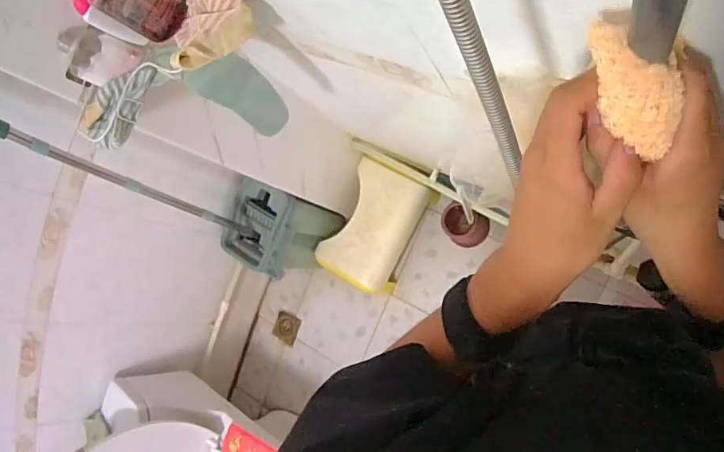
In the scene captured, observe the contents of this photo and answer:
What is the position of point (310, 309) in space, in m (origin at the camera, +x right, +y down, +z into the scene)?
(-0.194, 0.299, 1.766)

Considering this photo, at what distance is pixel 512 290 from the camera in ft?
0.966

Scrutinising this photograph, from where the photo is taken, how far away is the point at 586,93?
0.239 metres

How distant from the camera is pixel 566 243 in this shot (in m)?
0.259

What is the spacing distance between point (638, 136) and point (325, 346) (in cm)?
157.6

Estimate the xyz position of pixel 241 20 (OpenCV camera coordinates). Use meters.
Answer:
(-0.163, -0.250, 0.563)

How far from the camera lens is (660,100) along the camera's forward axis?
8.13 inches

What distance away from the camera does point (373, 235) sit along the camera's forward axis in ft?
4.866

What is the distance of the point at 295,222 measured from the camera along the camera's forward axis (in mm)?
1428

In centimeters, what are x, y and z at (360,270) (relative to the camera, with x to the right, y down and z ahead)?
(-0.4, 13.0, 146.2)

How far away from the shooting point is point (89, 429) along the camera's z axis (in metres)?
1.254

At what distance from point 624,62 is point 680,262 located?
13.3 centimetres

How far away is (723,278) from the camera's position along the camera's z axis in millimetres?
250

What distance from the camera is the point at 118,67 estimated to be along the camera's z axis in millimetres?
677
